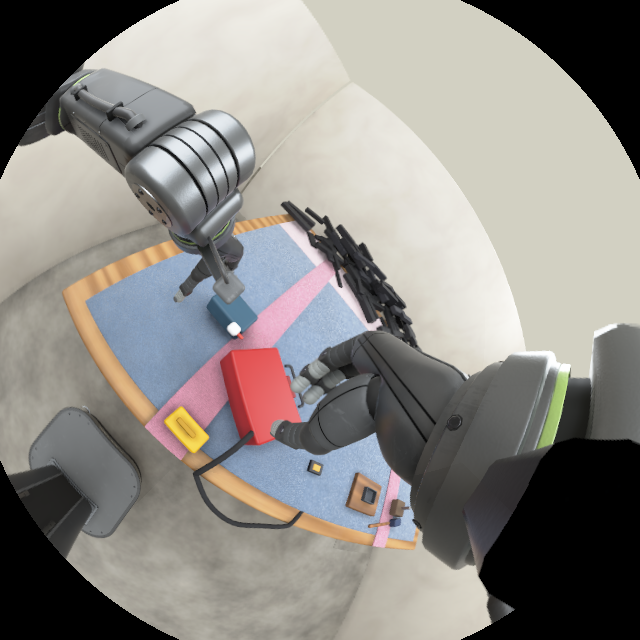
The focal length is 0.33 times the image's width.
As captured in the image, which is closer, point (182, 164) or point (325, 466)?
point (182, 164)

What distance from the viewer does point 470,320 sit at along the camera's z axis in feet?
5.486

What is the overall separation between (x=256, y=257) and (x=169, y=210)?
736 millimetres

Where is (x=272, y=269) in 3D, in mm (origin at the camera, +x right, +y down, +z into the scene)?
(-189, -201, 808)

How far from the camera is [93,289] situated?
28.4cm

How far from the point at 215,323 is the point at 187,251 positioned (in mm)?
408

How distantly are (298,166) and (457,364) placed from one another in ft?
8.361

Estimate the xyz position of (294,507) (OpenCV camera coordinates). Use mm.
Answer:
(-67, 493, 396)

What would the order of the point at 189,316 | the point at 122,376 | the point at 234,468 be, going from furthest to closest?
the point at 189,316
the point at 234,468
the point at 122,376

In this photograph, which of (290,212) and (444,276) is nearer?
(290,212)

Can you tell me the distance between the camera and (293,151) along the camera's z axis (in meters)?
1.445

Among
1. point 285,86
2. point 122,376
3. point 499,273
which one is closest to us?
point 122,376

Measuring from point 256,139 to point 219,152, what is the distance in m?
1.796

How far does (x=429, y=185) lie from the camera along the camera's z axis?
49.81 inches

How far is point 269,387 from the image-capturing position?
46.2 cm

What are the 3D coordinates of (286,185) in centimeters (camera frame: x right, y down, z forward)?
(-30.6, -122.9, 163.8)

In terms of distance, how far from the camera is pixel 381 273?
143.2 cm

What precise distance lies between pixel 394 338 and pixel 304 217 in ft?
4.185

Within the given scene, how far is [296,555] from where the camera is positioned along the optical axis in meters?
0.739

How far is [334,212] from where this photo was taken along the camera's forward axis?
5.406ft

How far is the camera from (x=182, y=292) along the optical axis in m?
0.224

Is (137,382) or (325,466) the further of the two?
(325,466)

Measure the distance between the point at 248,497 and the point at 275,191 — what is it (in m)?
2.124
